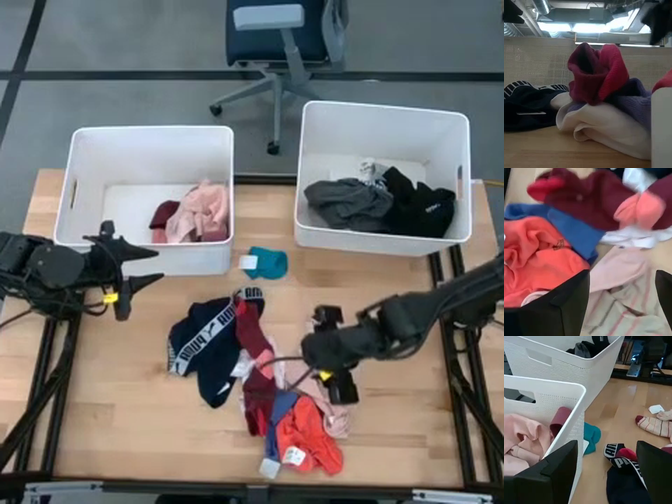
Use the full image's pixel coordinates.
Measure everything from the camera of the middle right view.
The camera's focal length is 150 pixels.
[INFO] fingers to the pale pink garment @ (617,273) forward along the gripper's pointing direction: 9 centimetres
